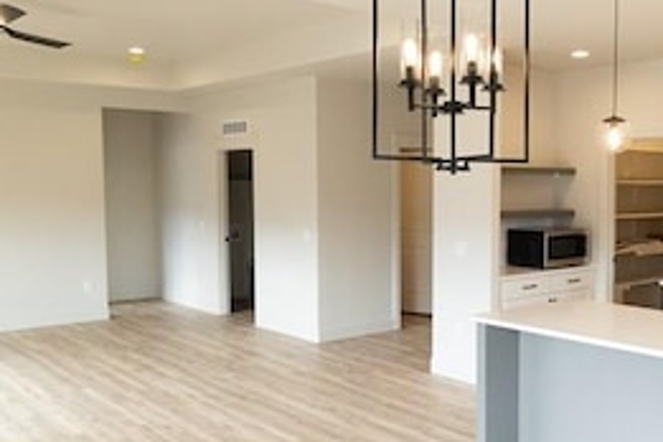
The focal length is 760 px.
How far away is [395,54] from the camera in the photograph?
6.13 m

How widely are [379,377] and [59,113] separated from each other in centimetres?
506

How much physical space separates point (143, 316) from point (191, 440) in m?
4.92

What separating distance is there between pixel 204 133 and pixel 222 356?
3.41 m

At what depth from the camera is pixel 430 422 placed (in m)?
5.08

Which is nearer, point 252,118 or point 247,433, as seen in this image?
point 247,433

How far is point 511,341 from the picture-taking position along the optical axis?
4.21 m

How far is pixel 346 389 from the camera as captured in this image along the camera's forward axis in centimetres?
599

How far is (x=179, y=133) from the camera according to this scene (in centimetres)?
1031

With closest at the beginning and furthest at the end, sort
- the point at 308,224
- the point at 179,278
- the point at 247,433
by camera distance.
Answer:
the point at 247,433
the point at 308,224
the point at 179,278

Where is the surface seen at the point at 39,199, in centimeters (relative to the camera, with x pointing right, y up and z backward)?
(-315, 21, -905)

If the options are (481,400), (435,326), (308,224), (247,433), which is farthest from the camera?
(308,224)

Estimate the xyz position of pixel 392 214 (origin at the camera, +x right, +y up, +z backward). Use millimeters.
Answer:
(704, 58, -8214)

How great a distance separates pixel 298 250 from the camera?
8.05 m

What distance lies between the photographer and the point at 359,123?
8.00m

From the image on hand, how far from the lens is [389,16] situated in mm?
5393

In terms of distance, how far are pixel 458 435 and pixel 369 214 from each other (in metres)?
3.60

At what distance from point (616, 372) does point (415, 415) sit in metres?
1.88

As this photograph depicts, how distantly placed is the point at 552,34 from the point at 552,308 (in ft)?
7.30

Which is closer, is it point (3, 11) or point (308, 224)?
point (3, 11)

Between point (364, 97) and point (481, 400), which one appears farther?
point (364, 97)

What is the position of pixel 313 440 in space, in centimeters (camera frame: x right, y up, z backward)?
(-9, -141, -485)

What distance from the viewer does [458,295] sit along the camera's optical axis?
6.26m
